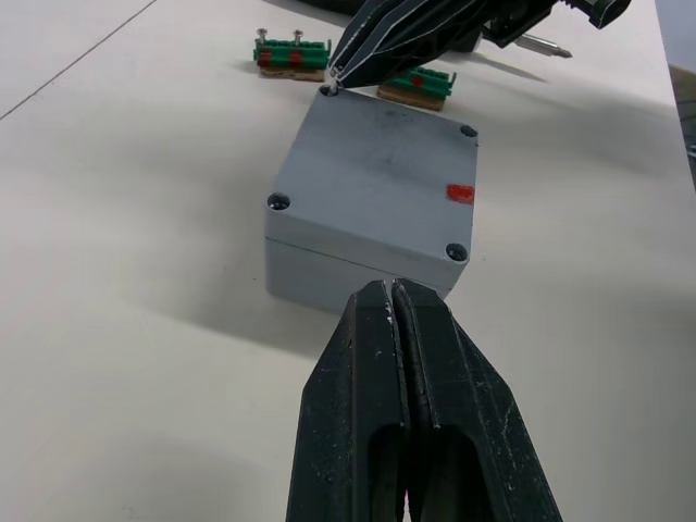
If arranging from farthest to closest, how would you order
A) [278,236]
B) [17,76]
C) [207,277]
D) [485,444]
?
1. [17,76]
2. [207,277]
3. [278,236]
4. [485,444]

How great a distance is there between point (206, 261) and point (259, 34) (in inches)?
5.94

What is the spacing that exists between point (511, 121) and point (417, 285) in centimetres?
24.1

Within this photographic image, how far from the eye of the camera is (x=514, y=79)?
0.31m

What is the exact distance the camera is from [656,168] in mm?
285

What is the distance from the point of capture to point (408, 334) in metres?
0.07

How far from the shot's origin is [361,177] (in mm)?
151

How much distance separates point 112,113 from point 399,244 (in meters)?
0.19

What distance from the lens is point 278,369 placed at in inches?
6.45

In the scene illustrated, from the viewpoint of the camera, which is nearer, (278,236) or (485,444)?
(485,444)

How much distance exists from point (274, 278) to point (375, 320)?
98 millimetres

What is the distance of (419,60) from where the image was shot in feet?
0.58

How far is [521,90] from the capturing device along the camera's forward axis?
30.9cm

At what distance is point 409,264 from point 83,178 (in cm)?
16.4

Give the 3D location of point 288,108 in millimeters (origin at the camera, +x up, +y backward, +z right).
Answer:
(90, -255, -35)

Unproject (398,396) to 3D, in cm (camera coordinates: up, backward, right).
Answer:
(-2.0, -6.1, 0.7)

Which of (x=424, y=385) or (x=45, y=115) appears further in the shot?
(x=45, y=115)

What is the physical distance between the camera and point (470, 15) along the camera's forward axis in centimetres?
16.3

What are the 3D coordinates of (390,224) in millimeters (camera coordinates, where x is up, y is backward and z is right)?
(11, -141, 14)

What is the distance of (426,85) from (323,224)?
169mm

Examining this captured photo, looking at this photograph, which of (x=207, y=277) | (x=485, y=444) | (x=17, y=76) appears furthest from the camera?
(x=17, y=76)

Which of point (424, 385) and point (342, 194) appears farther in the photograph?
point (342, 194)

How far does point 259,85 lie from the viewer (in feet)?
0.87
